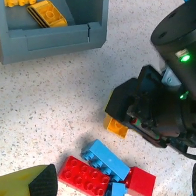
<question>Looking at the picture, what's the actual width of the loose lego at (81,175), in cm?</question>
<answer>Around 3.3 centimetres</answer>
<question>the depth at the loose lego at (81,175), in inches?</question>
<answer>Around 11.4 inches</answer>
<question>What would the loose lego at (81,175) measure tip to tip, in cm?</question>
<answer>Around 6.6 centimetres</answer>
